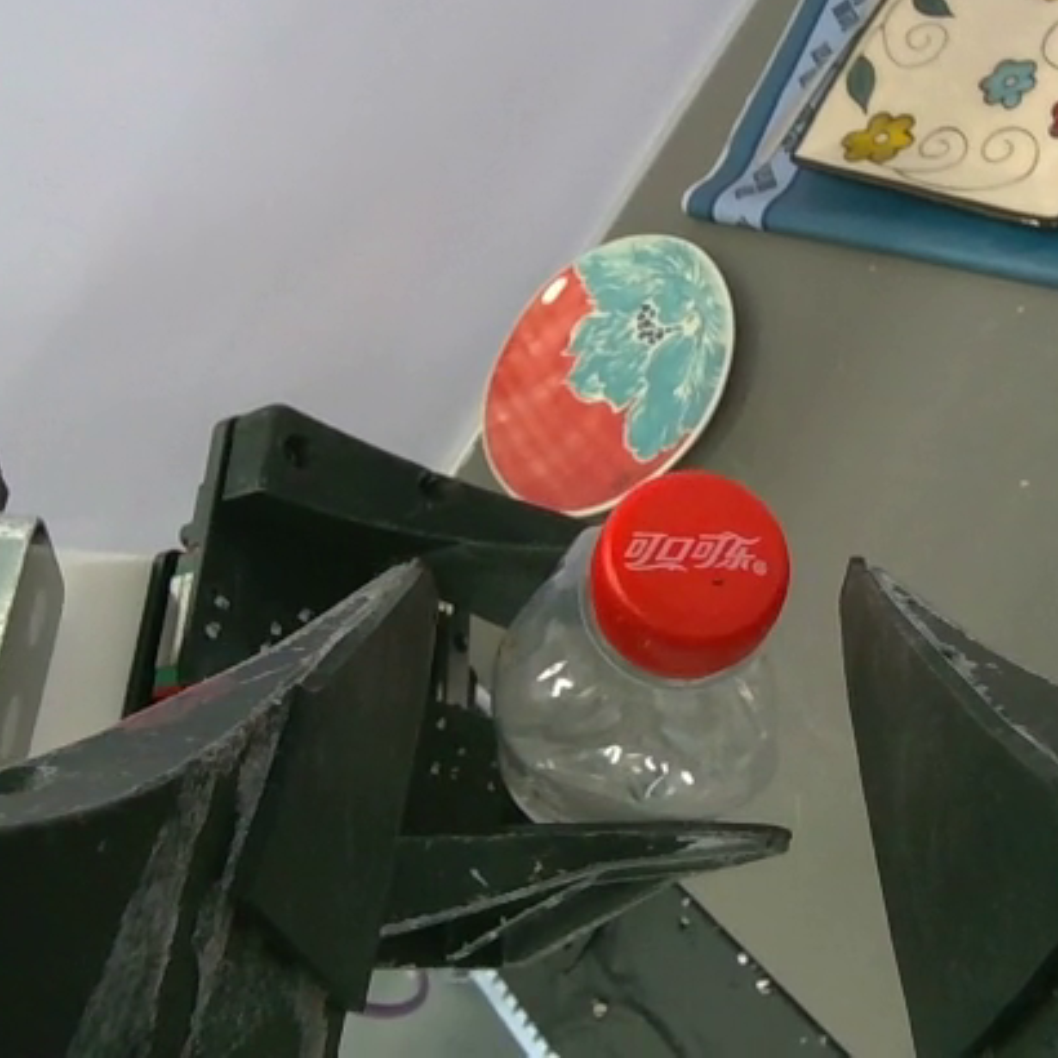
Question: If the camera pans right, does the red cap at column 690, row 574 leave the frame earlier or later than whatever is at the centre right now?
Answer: later

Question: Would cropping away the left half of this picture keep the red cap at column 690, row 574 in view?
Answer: yes

